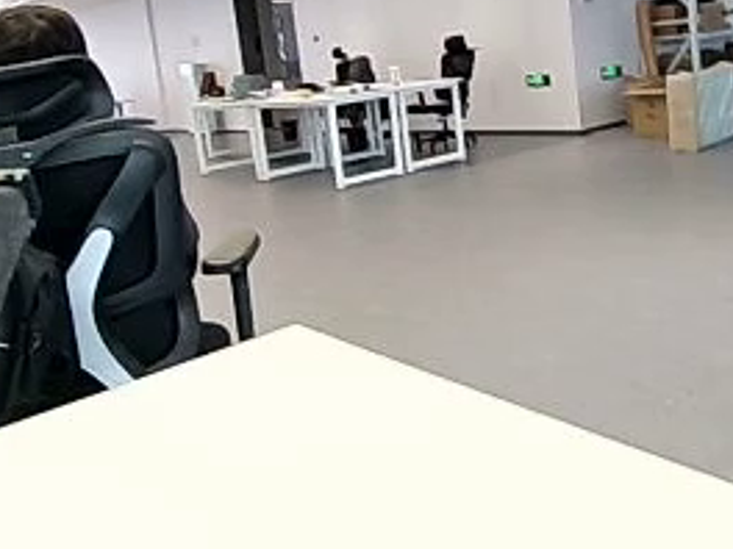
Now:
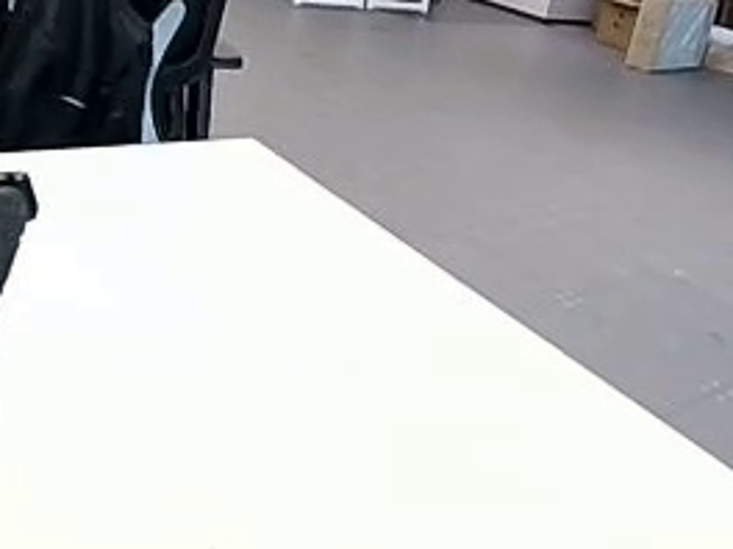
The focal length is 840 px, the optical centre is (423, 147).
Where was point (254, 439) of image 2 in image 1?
out of view
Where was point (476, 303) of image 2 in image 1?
[538, 422]
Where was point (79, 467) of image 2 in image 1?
out of view
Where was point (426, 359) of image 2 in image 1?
[496, 491]
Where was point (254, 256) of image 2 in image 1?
[312, 434]
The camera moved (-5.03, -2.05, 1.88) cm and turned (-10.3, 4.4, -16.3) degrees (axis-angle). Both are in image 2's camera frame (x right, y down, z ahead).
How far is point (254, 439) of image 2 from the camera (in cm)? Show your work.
Match in image 1: out of view, so can't triangulate
Estimated depth ≈ 48.0 cm
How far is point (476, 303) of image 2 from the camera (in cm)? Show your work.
Match in image 1: (538, 422)
Lens distortion: small
Without the rotation = (538, 422) rotated by (10.3, -4.4, 16.3) degrees = (413, 275)
Shift in x = 413 - 476 = -63 px
Pixels from centre = 413 - 423 = -10 px
Depth = (focal length * move right - pixels from centre * move ahead) / shift = (840 * (-5.03) - (-10) * 1.88) / (-63) = (-4225.2 - (-18.8)) / (-63) = -4206.4 / (-63) = 66.8 cm
